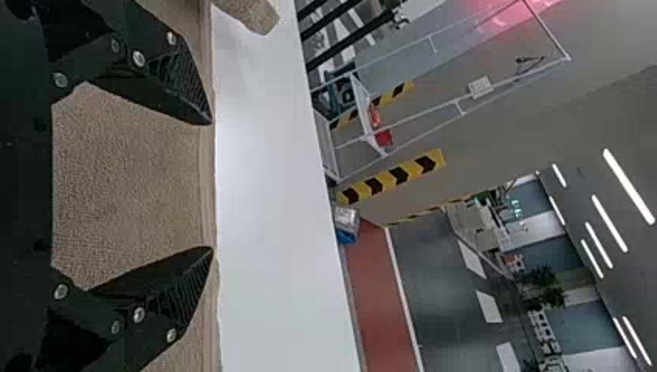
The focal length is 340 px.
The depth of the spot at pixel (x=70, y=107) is 22.1cm.
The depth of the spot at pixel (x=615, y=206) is 602.6cm.
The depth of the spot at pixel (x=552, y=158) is 235.3cm.
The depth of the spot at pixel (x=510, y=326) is 800.3cm.
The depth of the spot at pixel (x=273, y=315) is 32.2cm.
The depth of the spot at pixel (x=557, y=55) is 191.6cm.
